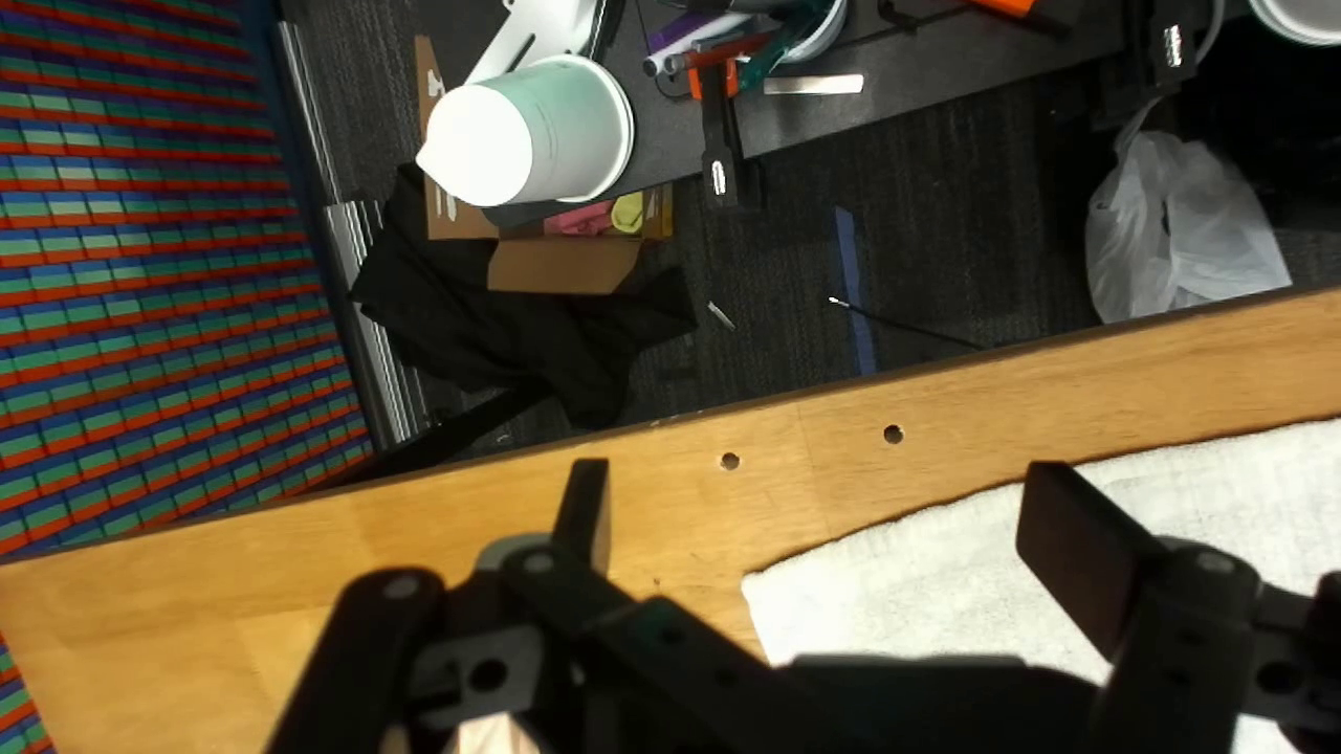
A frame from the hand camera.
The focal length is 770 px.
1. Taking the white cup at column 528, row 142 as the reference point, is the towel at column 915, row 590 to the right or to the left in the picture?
right
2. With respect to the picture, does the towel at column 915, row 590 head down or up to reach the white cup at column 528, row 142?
up
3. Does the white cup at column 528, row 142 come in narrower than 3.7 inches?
yes
